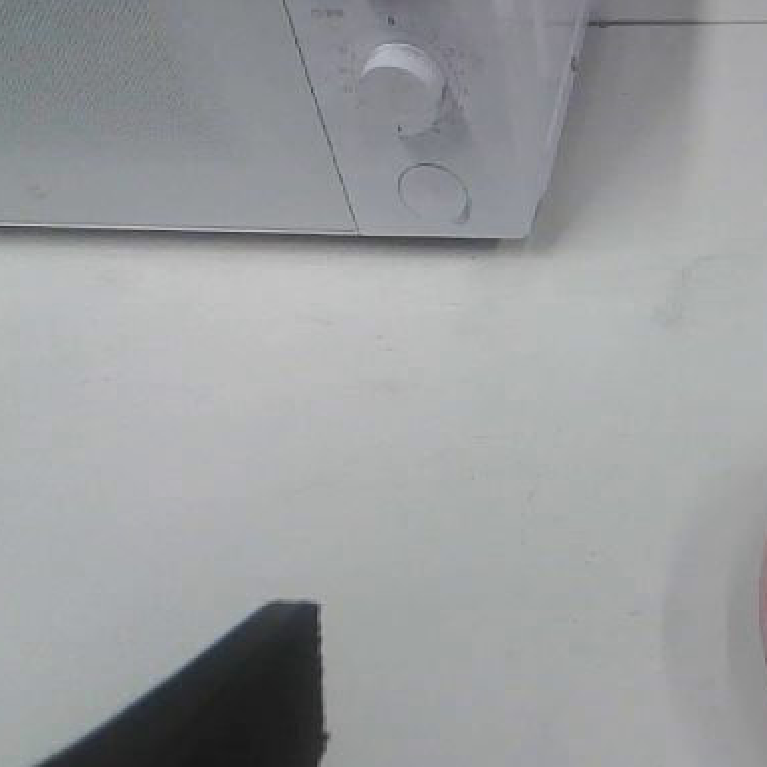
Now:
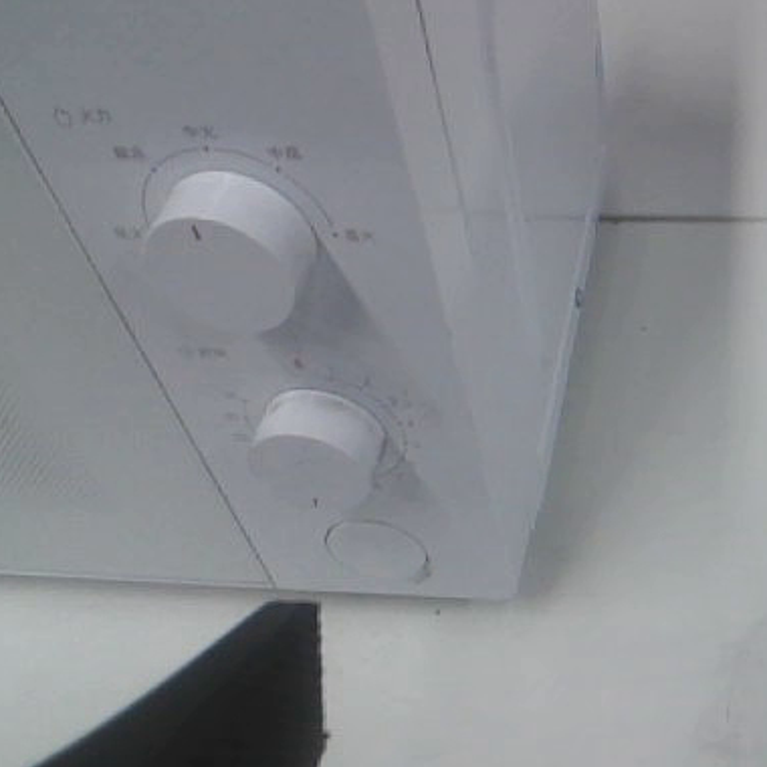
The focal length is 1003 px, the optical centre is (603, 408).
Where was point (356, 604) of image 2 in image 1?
[416, 251]
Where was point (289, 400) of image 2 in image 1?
[384, 50]
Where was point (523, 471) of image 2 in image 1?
[535, 149]
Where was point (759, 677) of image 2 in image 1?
[698, 288]
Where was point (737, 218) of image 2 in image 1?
[698, 22]
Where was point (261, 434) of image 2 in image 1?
[366, 70]
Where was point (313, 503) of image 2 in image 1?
[397, 129]
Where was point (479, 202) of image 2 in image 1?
out of view
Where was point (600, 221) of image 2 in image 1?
[592, 23]
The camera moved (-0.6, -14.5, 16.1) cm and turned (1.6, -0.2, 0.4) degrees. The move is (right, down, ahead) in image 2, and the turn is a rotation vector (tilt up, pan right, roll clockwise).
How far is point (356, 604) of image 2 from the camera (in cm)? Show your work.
Match in image 1: (416, 251)
Lens distortion: small
Corrected for the turn = (416, 251) rotated by (-1.6, 0.2, -0.4) degrees = (419, 281)
Shift in y = 281 - 604 = -323 px
Pixels from centre = 281 - 408 = -127 px
Depth = (focal length × move down - pixels from centre × move ahead) / shift = (1003 × (-14.5) - (-127) × 16.1) / (-323) = (-14543.5 - (-2044.7)) / (-323) = -12498.8 / (-323) = 38.7 cm
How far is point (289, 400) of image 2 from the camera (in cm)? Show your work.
Match in image 1: (384, 50)
Lens distortion: small
Corrected for the turn = (384, 50) rotated by (-1.6, 0.2, -0.4) degrees = (387, 83)
Shift in y = 83 - 400 = -317 px
Pixels from centre = 83 - 408 = -325 px
Depth = (focal length × move down - pixels from centre × move ahead) / shift = (1003 × (-14.5) - (-325) × 16.1) / (-317) = (-14543.5 - (-5232.5)) / (-317) = -9311 / (-317) = 29.4 cm
